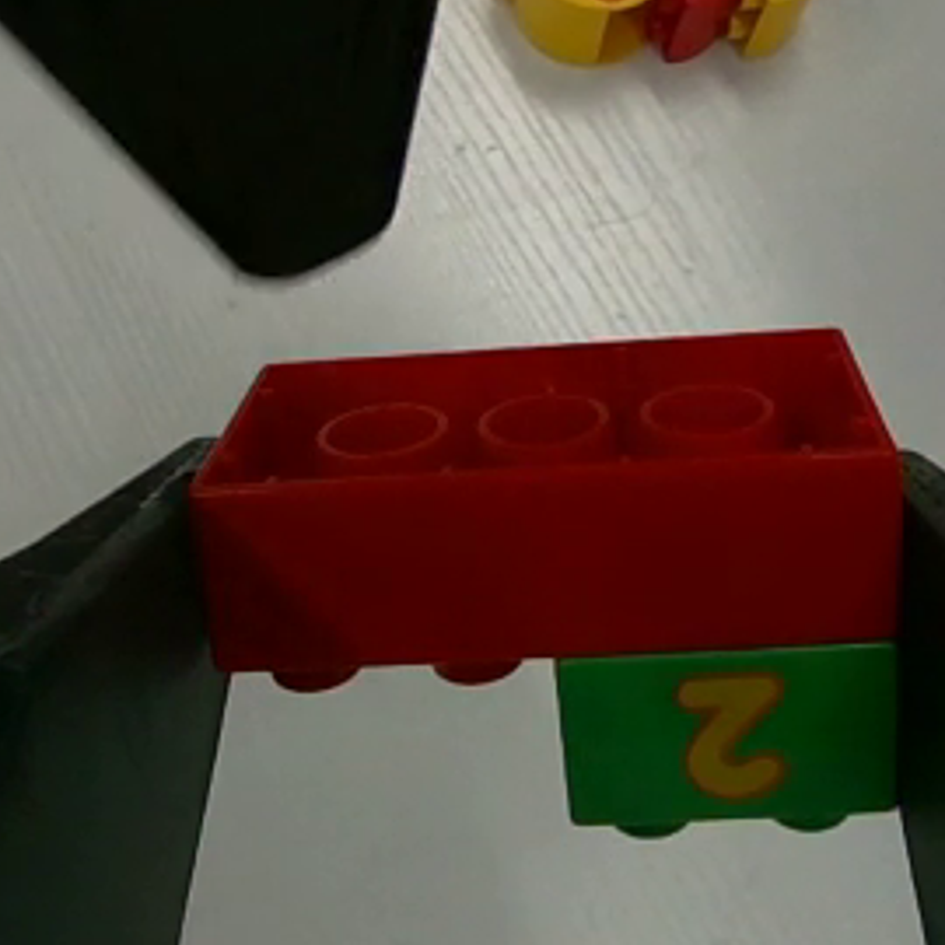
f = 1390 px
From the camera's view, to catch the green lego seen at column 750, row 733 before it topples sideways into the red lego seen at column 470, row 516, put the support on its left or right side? left
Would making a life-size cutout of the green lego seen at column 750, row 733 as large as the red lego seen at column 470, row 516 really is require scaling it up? yes
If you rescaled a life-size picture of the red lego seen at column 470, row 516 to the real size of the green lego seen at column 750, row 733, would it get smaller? yes
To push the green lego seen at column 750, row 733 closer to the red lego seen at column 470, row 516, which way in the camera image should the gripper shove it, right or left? left
